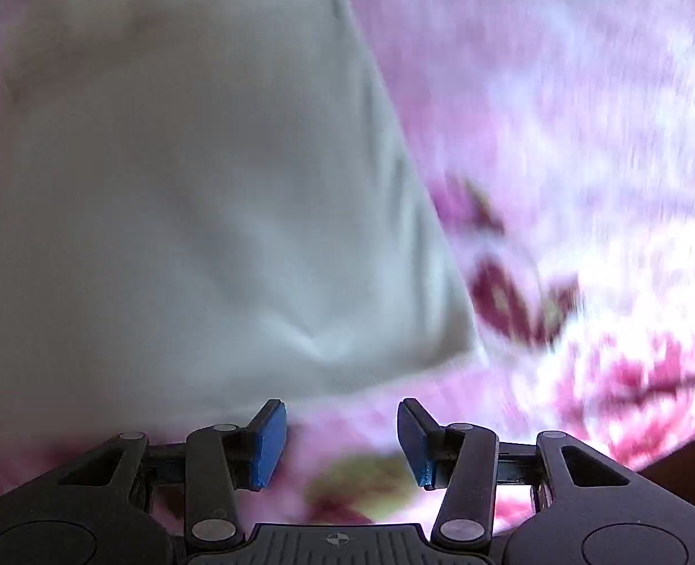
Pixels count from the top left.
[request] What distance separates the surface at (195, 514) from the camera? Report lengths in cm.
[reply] 5.7 cm
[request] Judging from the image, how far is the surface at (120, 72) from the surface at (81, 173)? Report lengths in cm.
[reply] 8.9 cm
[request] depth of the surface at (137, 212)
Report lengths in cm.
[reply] 22.7 cm
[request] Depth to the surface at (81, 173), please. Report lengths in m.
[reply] 0.236 m
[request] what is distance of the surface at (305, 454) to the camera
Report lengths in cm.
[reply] 19.2 cm
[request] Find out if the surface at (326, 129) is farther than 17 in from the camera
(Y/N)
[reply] N
